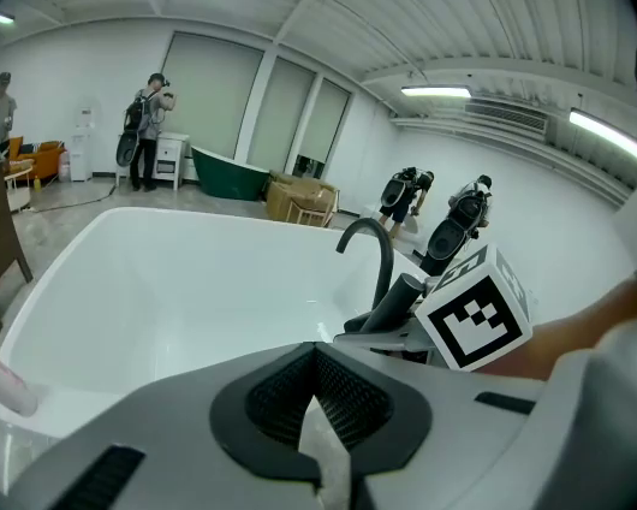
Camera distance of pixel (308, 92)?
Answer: Close to 267.4 cm.
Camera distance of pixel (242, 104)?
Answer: Close to 238.0 cm.
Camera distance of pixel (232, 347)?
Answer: Close to 77.6 cm.
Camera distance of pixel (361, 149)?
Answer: Close to 366.8 cm.
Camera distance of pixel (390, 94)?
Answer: Close to 279.3 cm.
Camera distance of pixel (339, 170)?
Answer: Close to 377.4 cm.
